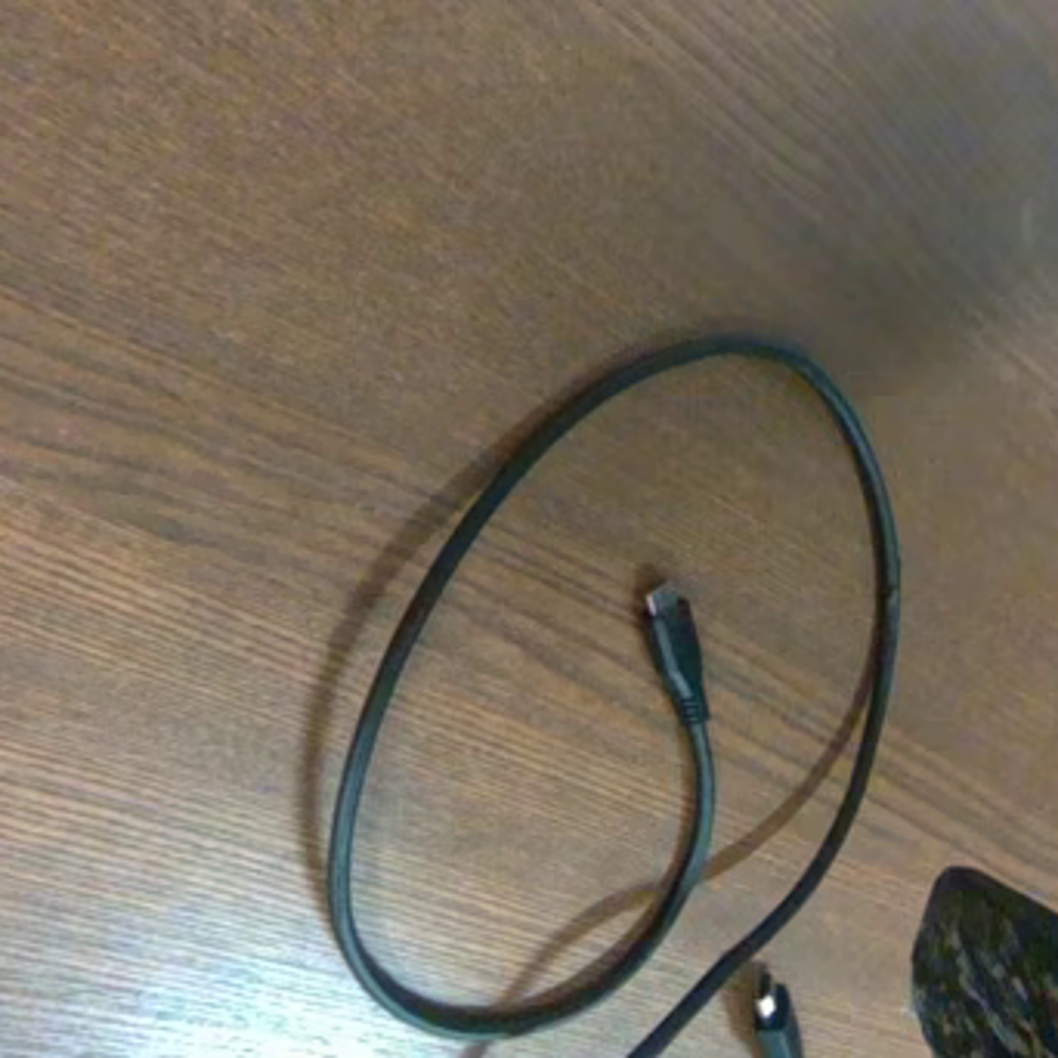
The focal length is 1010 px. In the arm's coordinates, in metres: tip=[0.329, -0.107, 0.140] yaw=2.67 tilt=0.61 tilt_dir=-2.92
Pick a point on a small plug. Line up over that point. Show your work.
Small plug: at (672, 623)
Spot straight below the gripper: (132, 655)
Gap right in the image ≈ 0.152 m
Gap up in the image ≈ 0.000 m
Image right, in the arm's axes = (cos(yaw), sin(yaw)) = (cos(2.67), sin(2.67)) = (-0.891, 0.454)
Image up, in the arm's axes = (-sin(yaw), cos(yaw)) = (-0.454, -0.891)
Move = gap right * image right + gap up * image up = 0.152 * (-0.891, 0.454) + 0.000 * (-0.454, -0.891) = (-0.135, 0.069) m
Goal = tip + move = (0.329, -0.107) + (-0.135, 0.069) = (0.194, -0.038) m
Distance to move = sqrt((-0.135)^2 + 0.069^2) = 0.152 m
Lined up already (within 0.02 m)? 0.152 >= 0.02, so no
